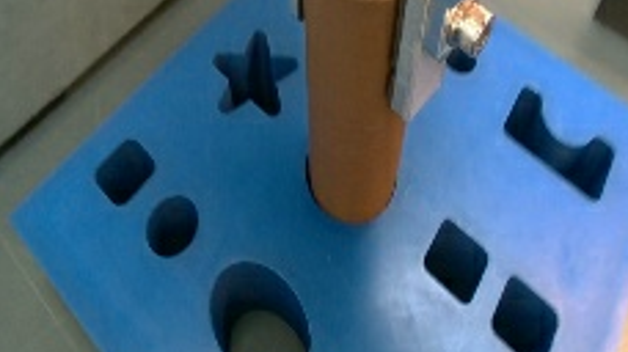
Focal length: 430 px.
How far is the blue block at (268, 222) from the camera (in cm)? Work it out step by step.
Actual size ≈ 25.2 cm
Opposite edges: (59, 167), (623, 317)
Size in the image = sqrt((623 - 59)^2 + (317 - 167)^2) = 584 px
Distance from the camera = focal length * actual size / size in the image = 430 * 25.2 / 584 = 18.6 cm
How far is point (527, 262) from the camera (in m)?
0.186
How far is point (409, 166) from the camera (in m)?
0.206
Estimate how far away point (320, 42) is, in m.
0.136
